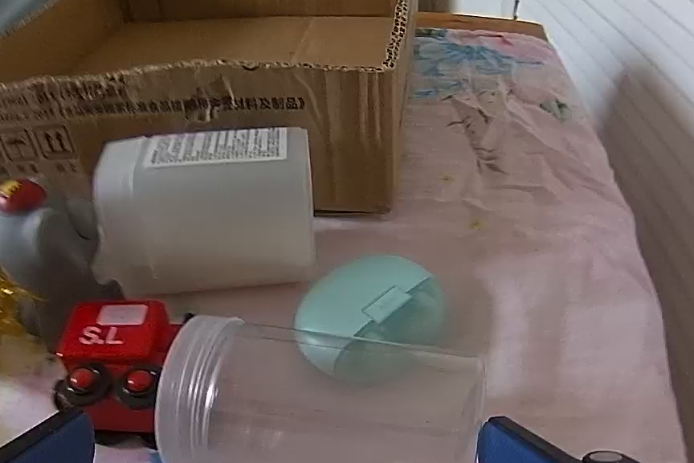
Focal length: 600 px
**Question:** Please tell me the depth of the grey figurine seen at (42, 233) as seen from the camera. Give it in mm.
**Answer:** Close to 197 mm.

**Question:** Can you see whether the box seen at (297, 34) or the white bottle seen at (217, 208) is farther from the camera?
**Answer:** Looks like the box.

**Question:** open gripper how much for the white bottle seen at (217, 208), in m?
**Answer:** Maybe 0.082 m.

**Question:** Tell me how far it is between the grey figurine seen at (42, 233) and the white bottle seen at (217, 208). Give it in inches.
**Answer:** The distance is about 2.6 in.

